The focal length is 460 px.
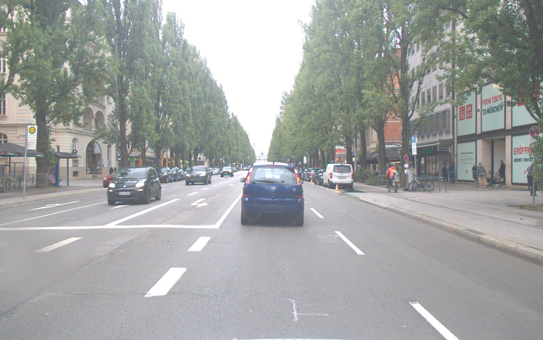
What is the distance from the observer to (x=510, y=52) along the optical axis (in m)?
16.8

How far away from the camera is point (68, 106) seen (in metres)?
32.7

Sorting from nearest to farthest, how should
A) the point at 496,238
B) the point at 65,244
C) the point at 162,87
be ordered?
the point at 65,244 → the point at 496,238 → the point at 162,87

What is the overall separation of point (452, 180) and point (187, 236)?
36541 millimetres

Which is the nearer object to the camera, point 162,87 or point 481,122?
point 481,122

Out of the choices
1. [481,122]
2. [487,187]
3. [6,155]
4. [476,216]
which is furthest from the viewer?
[481,122]

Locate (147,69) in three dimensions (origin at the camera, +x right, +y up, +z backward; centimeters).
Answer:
(-1675, 1294, -6279)

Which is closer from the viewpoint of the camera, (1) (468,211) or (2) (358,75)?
(1) (468,211)

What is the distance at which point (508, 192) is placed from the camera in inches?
1054

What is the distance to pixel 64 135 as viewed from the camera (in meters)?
52.4

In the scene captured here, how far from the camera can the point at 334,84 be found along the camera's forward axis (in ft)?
157

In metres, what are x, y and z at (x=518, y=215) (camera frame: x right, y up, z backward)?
(7.97, -1.39, -14.93)

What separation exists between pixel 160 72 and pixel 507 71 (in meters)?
54.5

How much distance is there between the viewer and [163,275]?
261 inches

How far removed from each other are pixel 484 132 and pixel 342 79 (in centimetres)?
1686

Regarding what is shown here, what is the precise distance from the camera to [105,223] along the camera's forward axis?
12877mm

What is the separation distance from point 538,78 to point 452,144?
25.4 meters

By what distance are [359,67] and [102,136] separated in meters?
30.1

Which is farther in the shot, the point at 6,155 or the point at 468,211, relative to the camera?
the point at 6,155

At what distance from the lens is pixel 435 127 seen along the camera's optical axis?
151 ft

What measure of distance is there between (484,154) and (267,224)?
100ft

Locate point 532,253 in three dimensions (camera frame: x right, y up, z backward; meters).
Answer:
(4.78, -1.46, -8.48)

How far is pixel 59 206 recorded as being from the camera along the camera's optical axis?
765 inches
